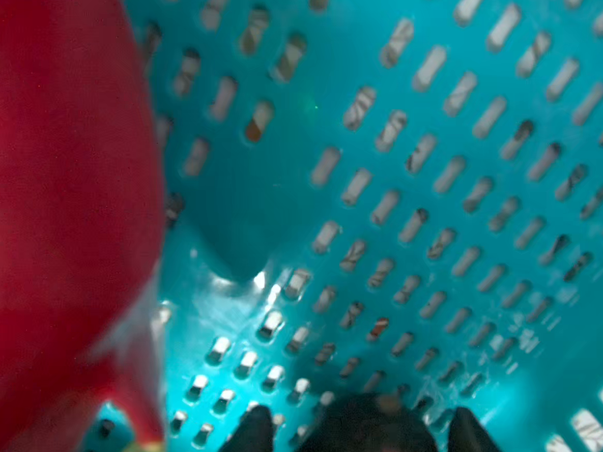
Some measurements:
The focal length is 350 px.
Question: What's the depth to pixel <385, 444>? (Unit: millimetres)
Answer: About 73 millimetres

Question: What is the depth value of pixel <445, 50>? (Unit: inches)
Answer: About 2.9 inches

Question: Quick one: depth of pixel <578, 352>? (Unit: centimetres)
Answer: About 9.0 centimetres

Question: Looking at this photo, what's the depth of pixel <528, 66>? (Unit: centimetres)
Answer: About 7.1 centimetres

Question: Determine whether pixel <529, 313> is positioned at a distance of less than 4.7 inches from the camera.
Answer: Yes

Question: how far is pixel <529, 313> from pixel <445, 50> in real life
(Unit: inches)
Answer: About 2.8 inches

